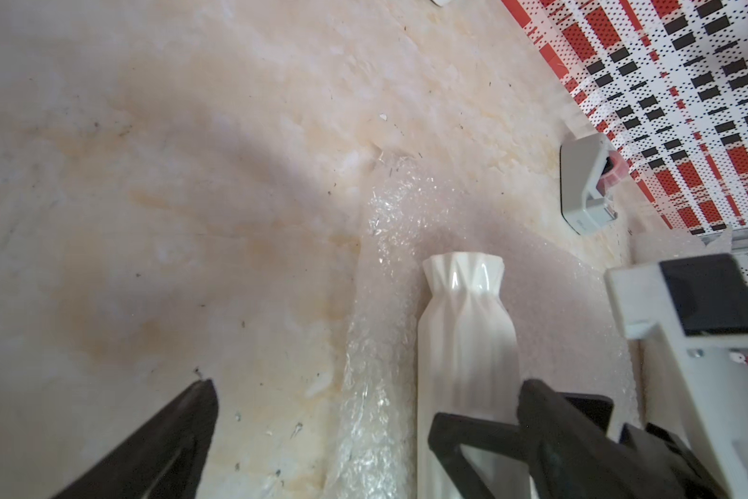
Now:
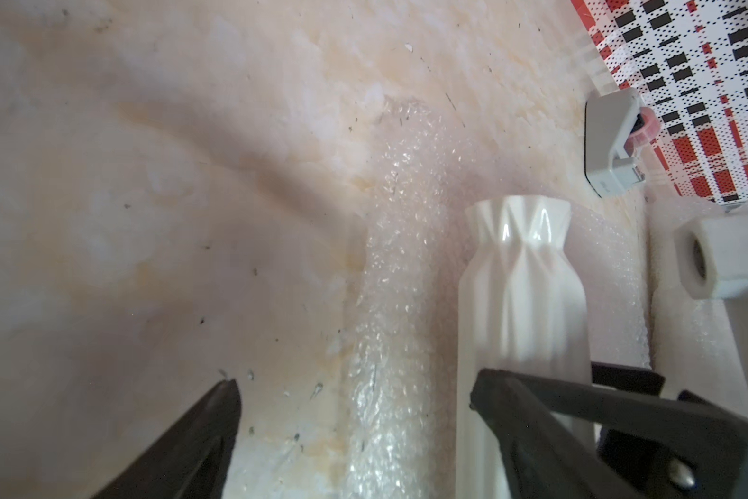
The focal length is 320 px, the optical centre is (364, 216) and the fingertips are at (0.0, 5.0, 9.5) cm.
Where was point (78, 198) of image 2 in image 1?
[100, 271]
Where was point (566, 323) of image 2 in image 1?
[502, 358]
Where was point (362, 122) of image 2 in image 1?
[340, 186]
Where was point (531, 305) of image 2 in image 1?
[474, 343]
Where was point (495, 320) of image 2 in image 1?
[448, 356]
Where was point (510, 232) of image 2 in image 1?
[458, 281]
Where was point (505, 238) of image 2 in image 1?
[454, 286]
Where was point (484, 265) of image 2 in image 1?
[438, 309]
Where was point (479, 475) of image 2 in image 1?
out of view
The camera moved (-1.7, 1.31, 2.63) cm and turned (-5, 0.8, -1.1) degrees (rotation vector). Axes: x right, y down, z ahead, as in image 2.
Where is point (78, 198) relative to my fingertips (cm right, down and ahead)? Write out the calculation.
Same point in image 1: (100, 271)
Lens distortion: small, but non-square pixels can throw off triangulation
Depth ≈ 10.5 cm
Right of the camera = (x - centre x) × depth / focal length = (78 - 364) × 10.5 / 320 = -9.4 cm
Down from the camera = (y - centre y) × depth / focal length = (198 - 216) × 10.5 / 320 = -0.6 cm
Offset = (right, down, depth) - fingertips = (-9.4, -0.6, 10.5) - (0.0, 5.0, 9.5) = (-9.4, -5.6, 1.0) cm
Between the fingers? no
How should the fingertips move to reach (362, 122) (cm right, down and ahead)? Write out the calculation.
Same point in image 1: (340, 186)
Lens distortion: small, but non-square pixels can throw off triangulation
Depth ≈ 18.1 cm
Right of the camera ≈ -0.1 cm
Down from the camera ≈ -5.0 cm
Offset = (right, down, depth) - fingertips = (-0.1, -5.0, 18.1) - (0.0, 5.0, 9.5) = (-0.1, -10.0, 8.6) cm
Between the fingers? no
